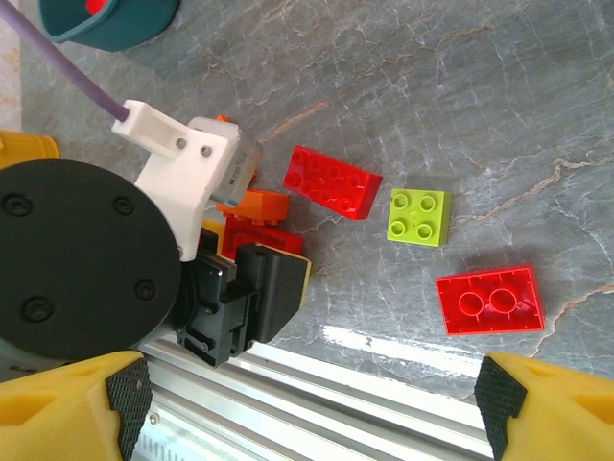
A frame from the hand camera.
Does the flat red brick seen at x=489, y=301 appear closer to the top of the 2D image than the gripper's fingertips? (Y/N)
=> Y.
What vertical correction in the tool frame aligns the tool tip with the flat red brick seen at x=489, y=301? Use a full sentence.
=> The up/down offset of the flat red brick seen at x=489, y=301 from the tool axis, in gripper coordinates, is 5 centimetres down.
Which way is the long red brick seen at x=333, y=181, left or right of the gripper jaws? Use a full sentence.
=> With respect to the fingers, the long red brick seen at x=333, y=181 is located on the right.
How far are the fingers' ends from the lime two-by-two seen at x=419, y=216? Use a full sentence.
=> From the end effector fingertips to the lime two-by-two seen at x=419, y=216 it is 14 centimetres.
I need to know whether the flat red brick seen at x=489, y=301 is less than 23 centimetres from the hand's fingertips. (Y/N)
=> Y
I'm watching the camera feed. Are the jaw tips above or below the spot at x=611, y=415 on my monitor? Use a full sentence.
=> In the picture, the jaw tips are above the spot at x=611, y=415.
